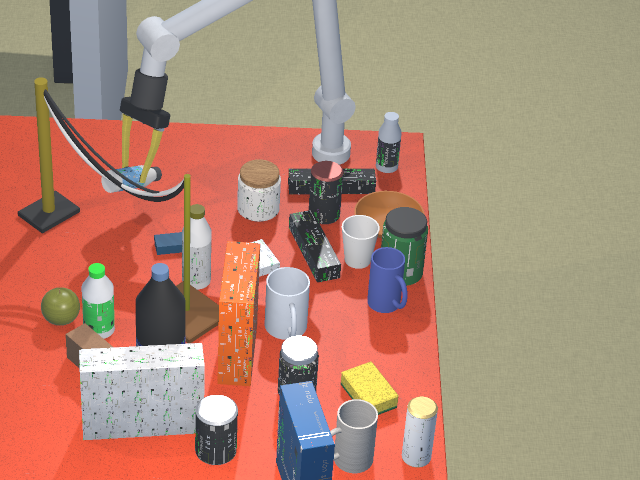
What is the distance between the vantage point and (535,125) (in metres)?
5.05

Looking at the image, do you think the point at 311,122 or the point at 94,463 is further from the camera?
the point at 311,122

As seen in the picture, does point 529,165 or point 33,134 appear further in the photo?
point 529,165

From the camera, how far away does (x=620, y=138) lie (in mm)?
5022

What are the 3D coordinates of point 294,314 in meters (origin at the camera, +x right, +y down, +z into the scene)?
(-0.048, 0.139, 3.335)

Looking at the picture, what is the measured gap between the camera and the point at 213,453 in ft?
10.29

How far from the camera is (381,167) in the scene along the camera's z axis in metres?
3.81

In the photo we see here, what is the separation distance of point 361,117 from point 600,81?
0.74m

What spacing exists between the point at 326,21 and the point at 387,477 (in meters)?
0.96

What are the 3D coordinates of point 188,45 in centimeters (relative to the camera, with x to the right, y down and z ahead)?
(-38.7, -57.2, 525.6)

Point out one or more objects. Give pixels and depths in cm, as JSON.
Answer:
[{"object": "block", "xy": [168, 243], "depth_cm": 357.4}, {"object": "can", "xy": [326, 191], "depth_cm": 361.2}]

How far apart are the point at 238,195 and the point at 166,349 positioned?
1.992 feet

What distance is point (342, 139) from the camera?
12.504ft

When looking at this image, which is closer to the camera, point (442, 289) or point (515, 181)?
point (442, 289)

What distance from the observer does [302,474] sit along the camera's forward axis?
2980 mm

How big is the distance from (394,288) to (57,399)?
0.68m

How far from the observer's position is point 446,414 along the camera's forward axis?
417.8cm

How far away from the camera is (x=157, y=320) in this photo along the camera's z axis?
310.4 cm
